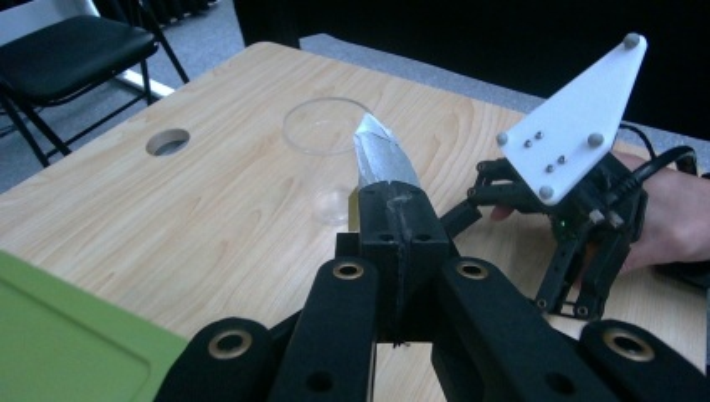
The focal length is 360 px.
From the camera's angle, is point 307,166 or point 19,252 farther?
point 19,252

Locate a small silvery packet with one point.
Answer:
[380, 158]

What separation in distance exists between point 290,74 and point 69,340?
44.1 cm

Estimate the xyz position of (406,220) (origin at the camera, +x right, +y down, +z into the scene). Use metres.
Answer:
(0.012, 0.005, 0.090)

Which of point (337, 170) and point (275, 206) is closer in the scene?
point (337, 170)

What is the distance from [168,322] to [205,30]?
232.0cm

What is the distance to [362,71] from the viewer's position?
1.669 ft

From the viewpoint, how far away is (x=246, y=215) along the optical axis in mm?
344

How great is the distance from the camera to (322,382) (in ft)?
0.164

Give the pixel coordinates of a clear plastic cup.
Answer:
[327,138]

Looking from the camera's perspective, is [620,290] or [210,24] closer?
[620,290]

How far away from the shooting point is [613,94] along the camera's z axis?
17.8 cm

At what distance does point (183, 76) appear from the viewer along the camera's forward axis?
122.8cm

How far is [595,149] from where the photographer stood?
0.176m

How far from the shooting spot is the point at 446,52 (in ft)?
4.589

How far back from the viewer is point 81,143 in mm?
1461

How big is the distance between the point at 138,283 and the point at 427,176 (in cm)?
27.7

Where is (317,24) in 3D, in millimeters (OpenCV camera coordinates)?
(-172, -804, 1645)

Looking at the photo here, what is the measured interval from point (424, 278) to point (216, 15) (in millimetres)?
2682
